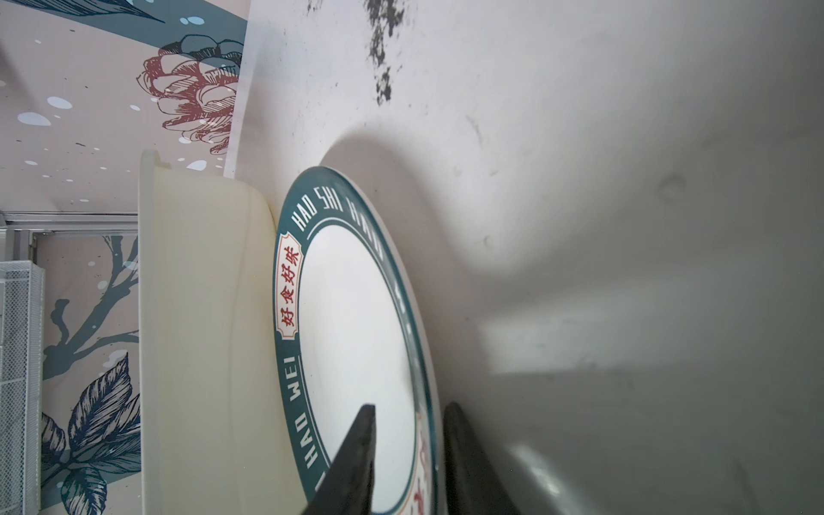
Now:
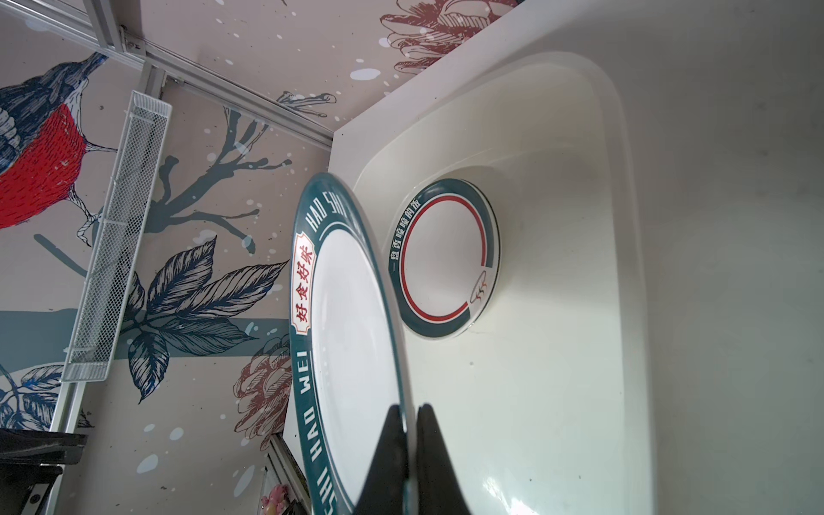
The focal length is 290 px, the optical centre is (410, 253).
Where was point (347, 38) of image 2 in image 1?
[154, 149]
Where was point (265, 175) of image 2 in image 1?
hidden
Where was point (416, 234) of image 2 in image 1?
hidden
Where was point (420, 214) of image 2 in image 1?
hidden
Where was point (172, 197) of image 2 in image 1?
[71, 335]
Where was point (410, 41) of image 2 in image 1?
[201, 132]
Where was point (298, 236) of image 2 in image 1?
moved
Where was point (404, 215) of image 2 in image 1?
hidden
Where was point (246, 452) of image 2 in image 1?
out of view
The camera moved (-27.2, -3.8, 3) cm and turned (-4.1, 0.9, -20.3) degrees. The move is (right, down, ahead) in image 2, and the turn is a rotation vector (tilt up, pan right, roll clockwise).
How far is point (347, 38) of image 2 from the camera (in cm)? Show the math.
In image 1: (154, 149)
Lens distortion: small, but non-square pixels can throw off triangulation
Estimated depth ≈ 46.5 cm
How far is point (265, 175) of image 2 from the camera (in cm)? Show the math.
In image 1: hidden, so can't triangulate
Estimated depth ≈ 70.1 cm
